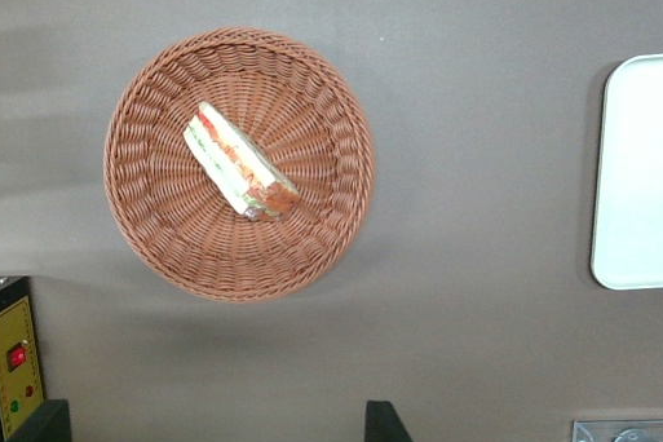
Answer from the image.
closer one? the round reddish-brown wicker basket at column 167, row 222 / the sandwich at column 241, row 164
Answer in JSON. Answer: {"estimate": "sandwich"}
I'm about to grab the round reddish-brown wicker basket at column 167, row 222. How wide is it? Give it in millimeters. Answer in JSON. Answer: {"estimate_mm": 290}
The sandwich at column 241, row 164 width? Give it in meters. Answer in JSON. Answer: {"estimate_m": 0.053}
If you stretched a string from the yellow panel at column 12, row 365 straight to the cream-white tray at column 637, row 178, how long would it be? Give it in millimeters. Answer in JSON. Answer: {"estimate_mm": 764}
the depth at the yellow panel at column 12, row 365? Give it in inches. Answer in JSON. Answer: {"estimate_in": 23.4}
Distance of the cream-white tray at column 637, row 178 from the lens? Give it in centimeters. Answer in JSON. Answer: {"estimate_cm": 57.4}
